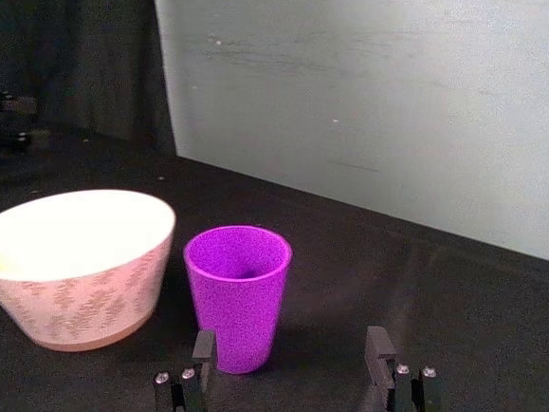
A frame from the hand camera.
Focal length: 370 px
Estimate how far from the lens point x=403, y=352 is.
Answer: 282mm
What is the depth value of point x=31, y=173?
Answer: 560mm
Camera distance of point x=148, y=81?
Answer: 908mm
At what distance from the camera does point x=386, y=140 appear?
Answer: 742mm
Checking: how far is point x=509, y=243 from my camera right now?
Answer: 687mm
Estimate the camera's range to point x=29, y=310.
Answer: 220mm
